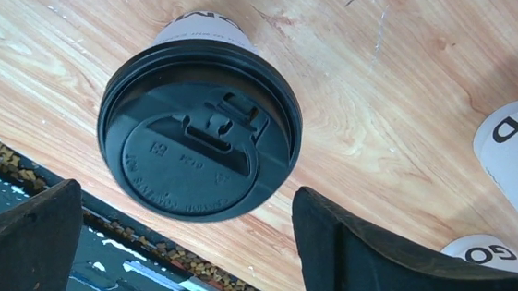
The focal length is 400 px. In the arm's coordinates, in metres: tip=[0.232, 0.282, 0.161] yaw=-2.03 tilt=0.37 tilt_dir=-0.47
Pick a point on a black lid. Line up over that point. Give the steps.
Black lid: at (198, 124)
Going straight down, the gripper lands at: (188, 158)
Error right in the image ≈ 0.004 m
Error up in the image ≈ 0.017 m
Image right, in the arm's axes = (cos(yaw), sin(yaw)) = (cos(-2.03), sin(-2.03)) = (-0.443, -0.896)
Image up, in the arm's axes = (-sin(yaw), cos(yaw)) = (0.896, -0.443)
Move = error right × image right + error up × image up = 0.004 × (-0.443, -0.896) + 0.017 × (0.896, -0.443) = (0.013, -0.011) m
New position = tip + move = (0.232, 0.282) + (0.013, -0.011) = (0.245, 0.271) m
Length of the move = √(0.013² + (-0.011)²) = 0.017 m
Already lined up (within 0.02 m)? 0.017 < 0.02, so yes
